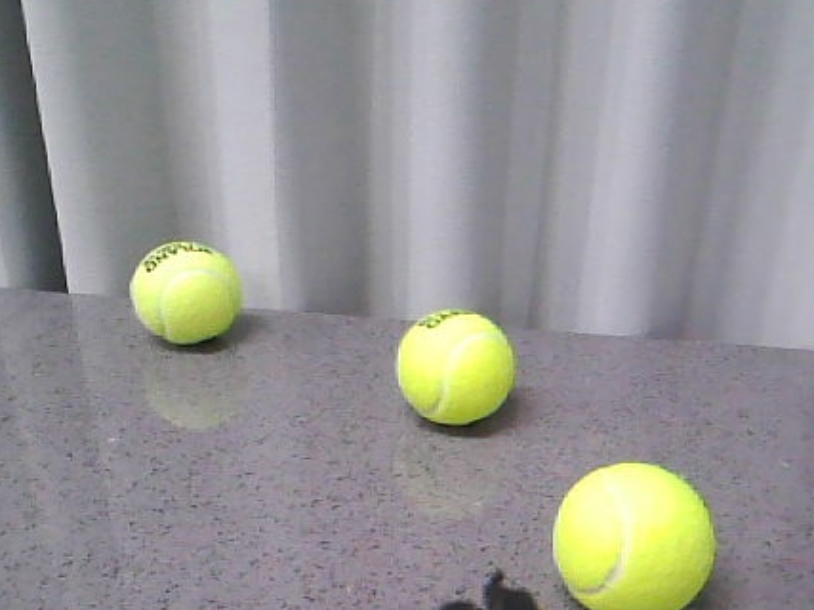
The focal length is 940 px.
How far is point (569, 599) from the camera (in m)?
0.410
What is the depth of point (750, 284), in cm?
68.1
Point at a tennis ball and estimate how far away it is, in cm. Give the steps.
Position in the image: (635, 546)
Edge pixels: (553, 543), (713, 543)
Apparent span = 713 - 553 = 160 px
Physical span ~ 6.5 cm
Depth = focal length * physical span / apparent span = 940 * 6.5 / 160 = 38.2 cm
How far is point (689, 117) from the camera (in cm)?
62.0
